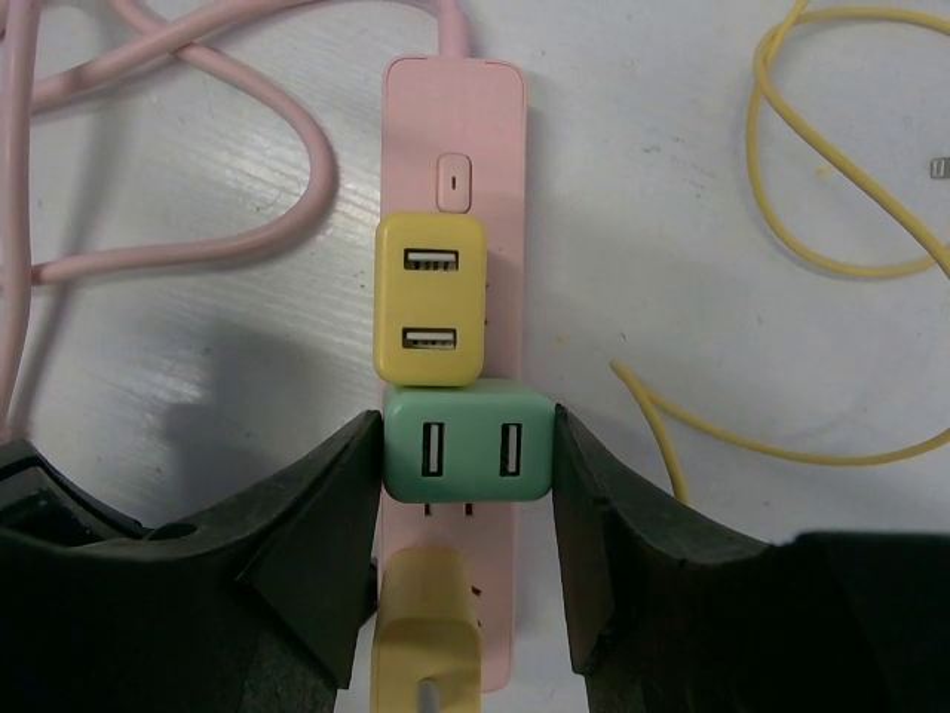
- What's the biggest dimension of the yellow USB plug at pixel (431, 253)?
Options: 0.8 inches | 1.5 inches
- 1.5 inches
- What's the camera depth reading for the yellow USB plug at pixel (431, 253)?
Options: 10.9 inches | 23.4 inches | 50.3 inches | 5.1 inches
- 5.1 inches
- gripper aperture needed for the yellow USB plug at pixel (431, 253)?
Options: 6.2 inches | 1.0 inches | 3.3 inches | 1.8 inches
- 1.0 inches
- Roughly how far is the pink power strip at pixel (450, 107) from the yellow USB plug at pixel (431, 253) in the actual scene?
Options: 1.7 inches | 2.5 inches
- 2.5 inches
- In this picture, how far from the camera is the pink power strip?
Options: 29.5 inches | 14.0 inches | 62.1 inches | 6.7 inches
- 6.7 inches
